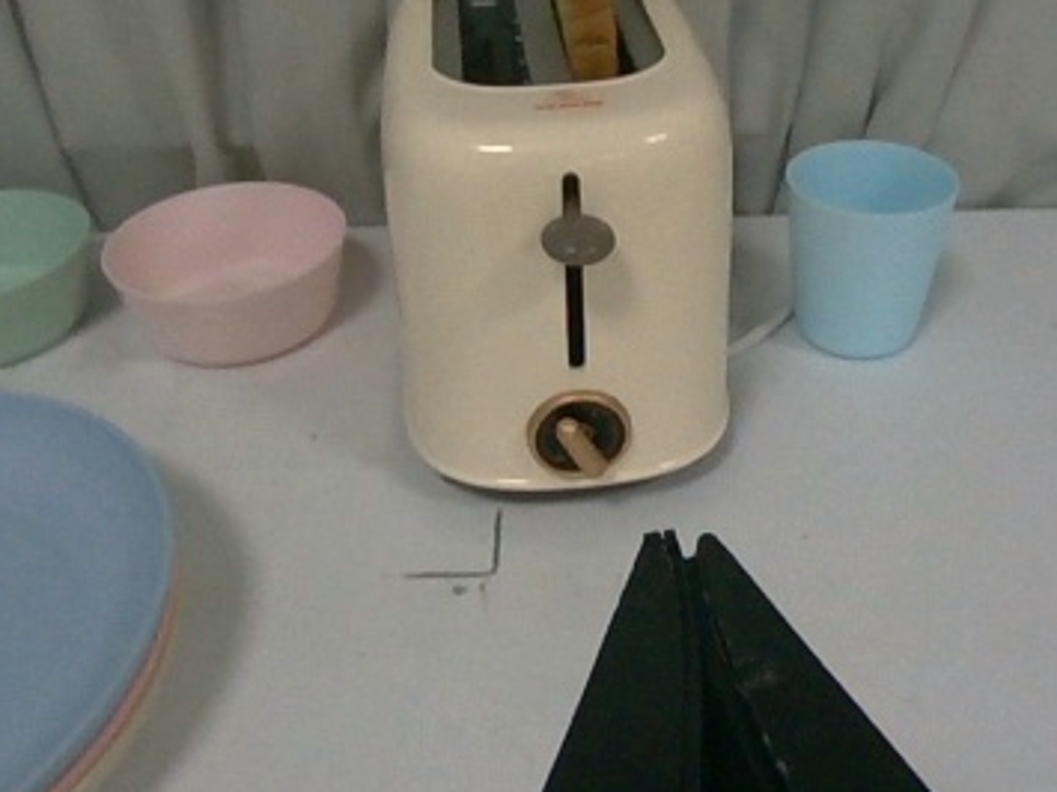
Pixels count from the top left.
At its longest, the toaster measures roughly 8 inches.
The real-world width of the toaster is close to 5 inches.
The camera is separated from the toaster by 16 inches.
